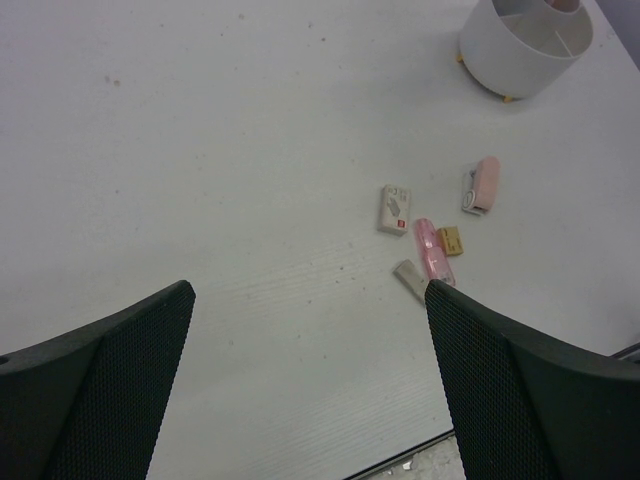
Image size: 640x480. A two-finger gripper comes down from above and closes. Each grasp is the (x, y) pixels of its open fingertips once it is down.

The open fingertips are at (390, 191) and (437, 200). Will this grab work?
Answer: No

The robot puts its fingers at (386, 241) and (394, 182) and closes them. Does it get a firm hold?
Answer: Yes

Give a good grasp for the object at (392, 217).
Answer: [[370, 206], [414, 216]]

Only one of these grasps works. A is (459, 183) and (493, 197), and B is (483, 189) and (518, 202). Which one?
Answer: A

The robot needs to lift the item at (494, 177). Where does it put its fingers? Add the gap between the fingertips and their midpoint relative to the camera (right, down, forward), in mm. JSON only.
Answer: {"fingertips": [[468, 163], [482, 220]], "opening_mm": 77, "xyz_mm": [182, -63, 475]}

